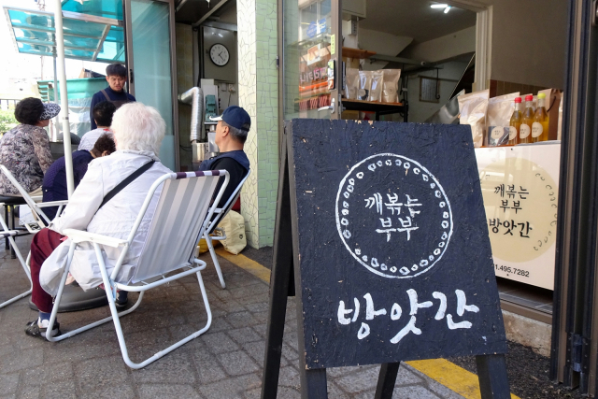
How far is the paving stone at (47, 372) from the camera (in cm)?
192.2
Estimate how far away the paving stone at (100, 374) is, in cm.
194.1
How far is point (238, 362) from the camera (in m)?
2.037
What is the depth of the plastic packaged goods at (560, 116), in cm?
246.5
